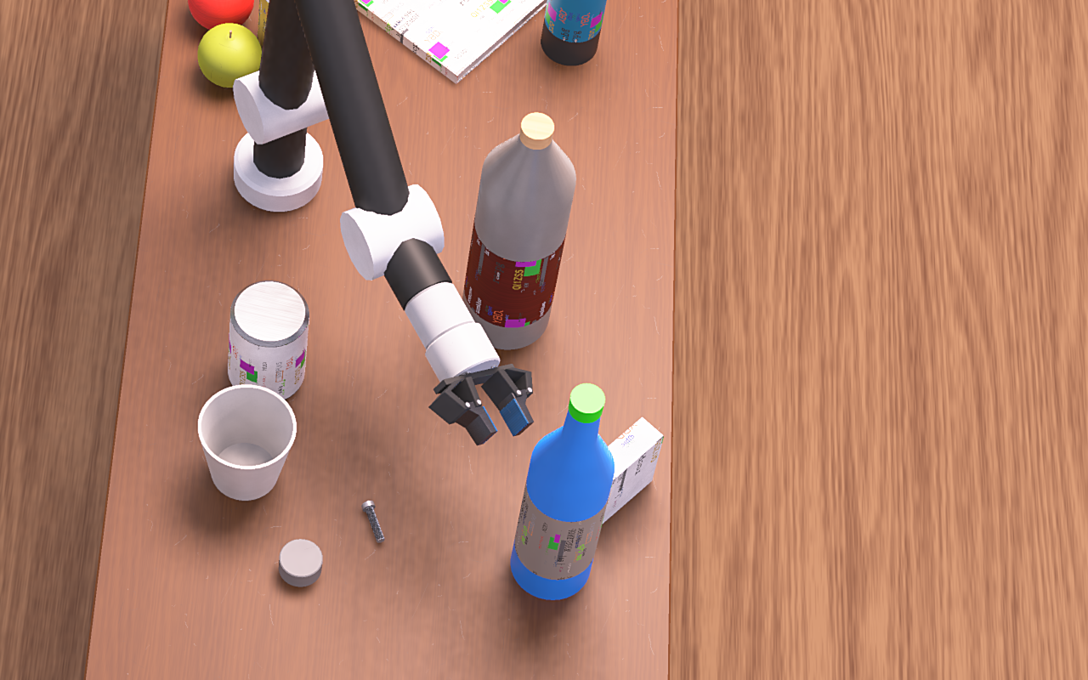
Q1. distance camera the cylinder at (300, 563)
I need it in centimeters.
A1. Somewhere near 296 cm.

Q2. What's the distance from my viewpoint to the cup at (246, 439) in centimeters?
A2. It's 304 cm away.

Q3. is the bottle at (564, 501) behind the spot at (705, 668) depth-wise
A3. No.

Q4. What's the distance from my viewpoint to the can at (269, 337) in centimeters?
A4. The camera is 299 cm from the can at (269, 337).

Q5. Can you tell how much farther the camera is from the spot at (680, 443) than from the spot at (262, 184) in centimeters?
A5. Just about 92 cm.

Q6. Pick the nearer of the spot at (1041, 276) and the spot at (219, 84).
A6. It's the spot at (219, 84).

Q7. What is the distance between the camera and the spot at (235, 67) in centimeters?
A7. Maybe 323 cm.

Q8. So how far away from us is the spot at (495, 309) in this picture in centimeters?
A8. It's roughly 308 cm from the lens.

